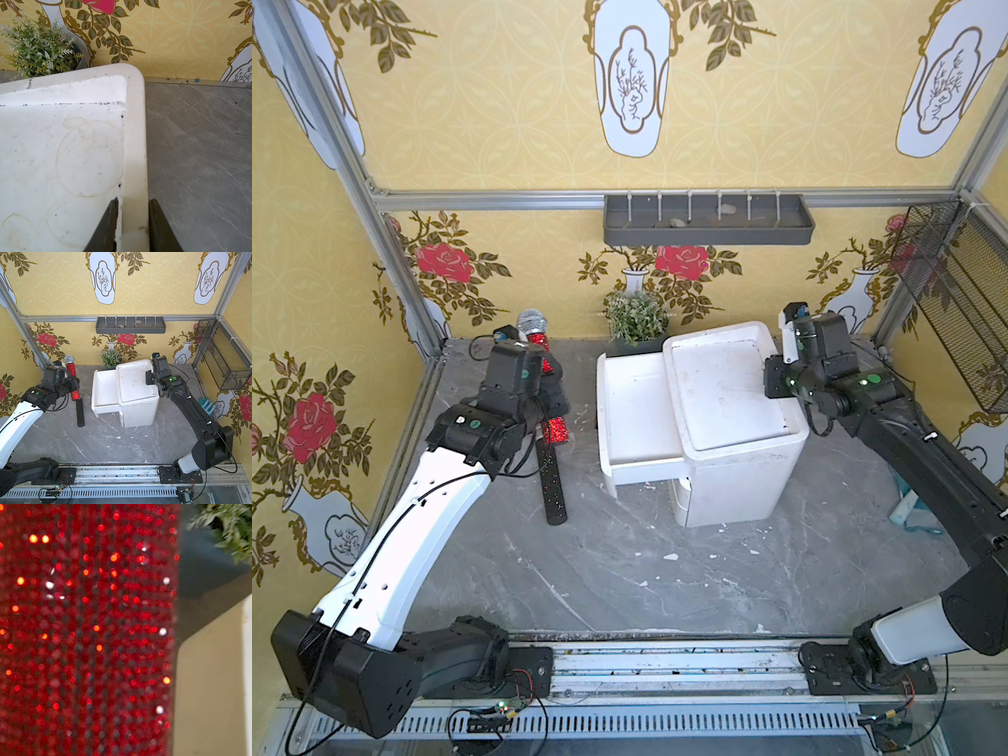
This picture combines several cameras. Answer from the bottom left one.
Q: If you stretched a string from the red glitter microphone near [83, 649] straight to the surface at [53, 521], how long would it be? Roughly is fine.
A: 2 centimeters
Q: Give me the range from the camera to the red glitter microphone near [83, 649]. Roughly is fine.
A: 6 centimeters
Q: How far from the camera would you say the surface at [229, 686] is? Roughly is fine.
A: 22 centimeters
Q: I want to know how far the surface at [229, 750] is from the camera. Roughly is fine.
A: 20 centimeters
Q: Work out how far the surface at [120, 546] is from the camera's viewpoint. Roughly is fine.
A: 6 centimeters
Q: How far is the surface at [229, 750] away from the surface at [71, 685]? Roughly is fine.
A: 16 centimeters
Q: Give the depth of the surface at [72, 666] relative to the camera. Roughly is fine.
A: 6 centimeters
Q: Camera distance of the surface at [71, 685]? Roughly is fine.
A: 6 centimeters
